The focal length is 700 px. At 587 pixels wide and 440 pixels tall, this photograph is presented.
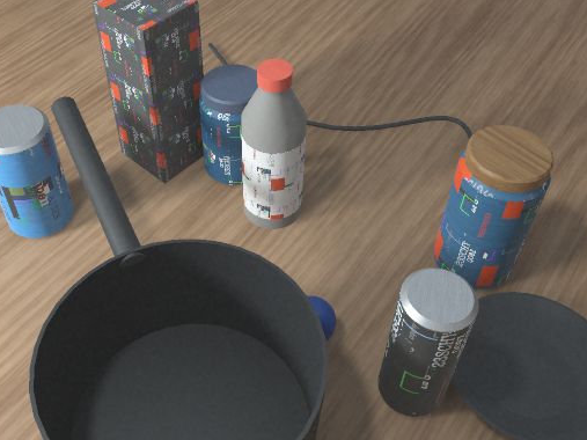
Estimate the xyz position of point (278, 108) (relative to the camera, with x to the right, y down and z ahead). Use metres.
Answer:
(-0.013, -0.095, 0.594)

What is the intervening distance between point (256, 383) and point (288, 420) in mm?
41

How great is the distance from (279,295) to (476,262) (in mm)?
191

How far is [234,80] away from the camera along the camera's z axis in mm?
668

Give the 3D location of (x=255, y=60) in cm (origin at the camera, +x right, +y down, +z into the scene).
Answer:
(-4.9, -20.2, 87.7)

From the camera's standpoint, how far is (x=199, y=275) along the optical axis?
56.5 cm

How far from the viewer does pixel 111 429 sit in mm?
550

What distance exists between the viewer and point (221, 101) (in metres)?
0.648

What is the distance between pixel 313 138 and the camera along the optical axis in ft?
2.576

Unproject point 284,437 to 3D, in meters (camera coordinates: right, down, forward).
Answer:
(-0.008, 0.169, 0.553)

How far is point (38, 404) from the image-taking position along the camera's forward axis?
453mm

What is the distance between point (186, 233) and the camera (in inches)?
27.11

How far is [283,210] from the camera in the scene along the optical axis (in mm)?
677

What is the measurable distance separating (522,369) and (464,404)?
0.060 metres

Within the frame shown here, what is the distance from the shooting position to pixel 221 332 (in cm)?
61.1
